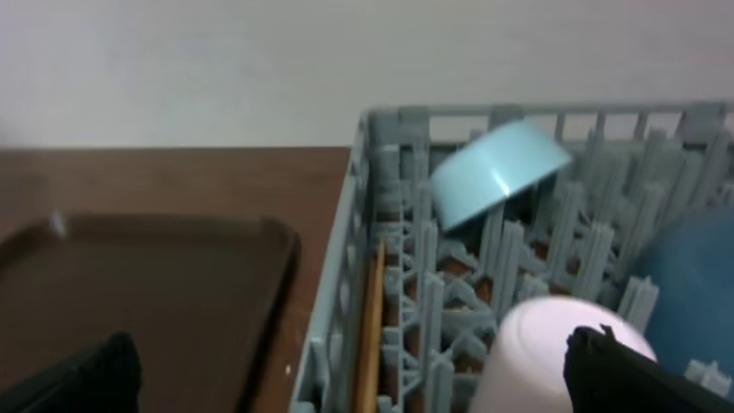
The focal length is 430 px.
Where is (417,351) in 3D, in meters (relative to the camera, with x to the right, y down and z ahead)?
(0.034, 0.099, 0.297)

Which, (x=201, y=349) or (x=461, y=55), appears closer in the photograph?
(x=201, y=349)

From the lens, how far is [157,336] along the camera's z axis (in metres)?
0.32

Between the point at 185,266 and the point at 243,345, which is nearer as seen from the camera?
the point at 243,345

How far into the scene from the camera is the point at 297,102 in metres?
0.60

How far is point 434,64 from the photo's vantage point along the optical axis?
56.3 centimetres

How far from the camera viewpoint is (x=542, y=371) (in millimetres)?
161

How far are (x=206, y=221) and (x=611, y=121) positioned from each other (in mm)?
439

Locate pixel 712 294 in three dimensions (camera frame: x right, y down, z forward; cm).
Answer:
(17.2, 4.4, 22.3)

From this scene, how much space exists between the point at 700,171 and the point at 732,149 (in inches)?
1.63

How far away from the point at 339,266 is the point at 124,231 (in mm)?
324

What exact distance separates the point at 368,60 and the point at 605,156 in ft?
0.99

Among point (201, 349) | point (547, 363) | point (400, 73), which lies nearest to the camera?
point (547, 363)

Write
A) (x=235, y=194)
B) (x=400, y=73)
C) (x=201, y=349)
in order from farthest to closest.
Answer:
1. (x=400, y=73)
2. (x=235, y=194)
3. (x=201, y=349)

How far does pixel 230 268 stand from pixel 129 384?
0.31 metres

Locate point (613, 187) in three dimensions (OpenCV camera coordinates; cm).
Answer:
(23.4, -1.8, 42.1)

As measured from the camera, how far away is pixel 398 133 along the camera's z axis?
462mm

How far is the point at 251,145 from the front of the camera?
0.64 meters

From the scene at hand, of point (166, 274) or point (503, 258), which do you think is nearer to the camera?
point (503, 258)

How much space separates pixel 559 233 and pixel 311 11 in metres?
0.40

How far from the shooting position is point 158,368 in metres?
0.29

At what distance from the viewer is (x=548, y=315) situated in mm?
183

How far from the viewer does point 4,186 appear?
0.55 m
